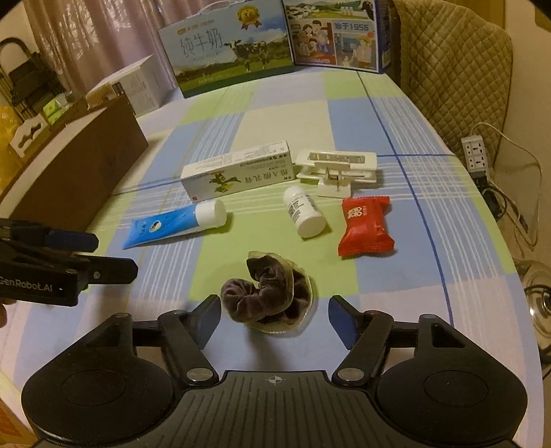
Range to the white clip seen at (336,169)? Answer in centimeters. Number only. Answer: 23.6
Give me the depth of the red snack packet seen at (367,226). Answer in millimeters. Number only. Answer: 196
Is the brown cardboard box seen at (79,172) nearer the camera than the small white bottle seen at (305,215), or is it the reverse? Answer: small white bottle
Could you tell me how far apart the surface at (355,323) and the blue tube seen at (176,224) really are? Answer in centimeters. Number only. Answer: 20.9
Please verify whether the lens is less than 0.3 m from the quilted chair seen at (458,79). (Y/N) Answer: N
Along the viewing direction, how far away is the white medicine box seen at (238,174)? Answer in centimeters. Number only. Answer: 26.7
